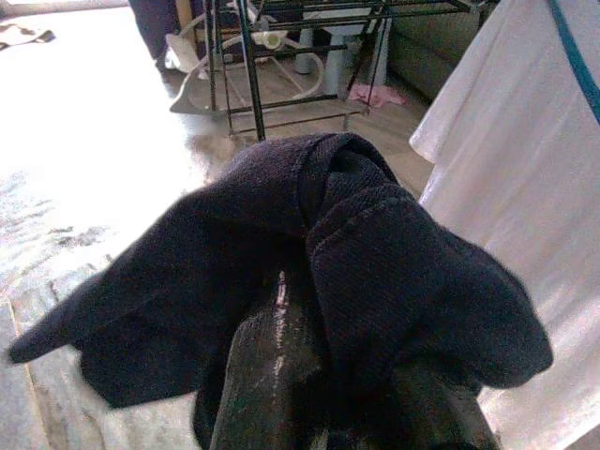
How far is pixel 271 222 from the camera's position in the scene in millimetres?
77

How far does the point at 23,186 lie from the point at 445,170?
3.923 ft

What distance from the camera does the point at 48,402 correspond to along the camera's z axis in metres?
0.73

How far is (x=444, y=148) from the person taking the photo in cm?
65.4

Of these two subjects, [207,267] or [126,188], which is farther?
[126,188]

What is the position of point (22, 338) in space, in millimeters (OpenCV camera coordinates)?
(-86, 35, 116)

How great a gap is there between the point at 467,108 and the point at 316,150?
0.60m

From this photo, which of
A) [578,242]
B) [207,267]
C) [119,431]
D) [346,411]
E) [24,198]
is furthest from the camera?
[24,198]

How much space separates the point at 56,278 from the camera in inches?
36.40

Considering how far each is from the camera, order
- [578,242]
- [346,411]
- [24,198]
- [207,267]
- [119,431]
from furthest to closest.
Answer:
[24,198] > [119,431] > [578,242] > [207,267] > [346,411]

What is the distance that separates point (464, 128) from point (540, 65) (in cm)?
15.0

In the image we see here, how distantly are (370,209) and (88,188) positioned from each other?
1286 millimetres

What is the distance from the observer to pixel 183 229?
87mm

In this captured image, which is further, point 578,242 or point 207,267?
point 578,242

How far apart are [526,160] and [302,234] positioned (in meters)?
0.55

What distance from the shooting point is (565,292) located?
50.0 centimetres

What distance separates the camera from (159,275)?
0.308ft

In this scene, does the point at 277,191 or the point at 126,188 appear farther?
the point at 126,188

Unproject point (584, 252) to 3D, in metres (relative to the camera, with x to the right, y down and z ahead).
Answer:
(0.349, 0.036, 0.470)

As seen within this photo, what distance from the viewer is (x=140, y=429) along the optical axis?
70.9cm

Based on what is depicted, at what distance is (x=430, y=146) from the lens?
2.166 feet

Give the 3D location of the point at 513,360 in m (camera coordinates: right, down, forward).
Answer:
(0.038, 0.025, 0.069)
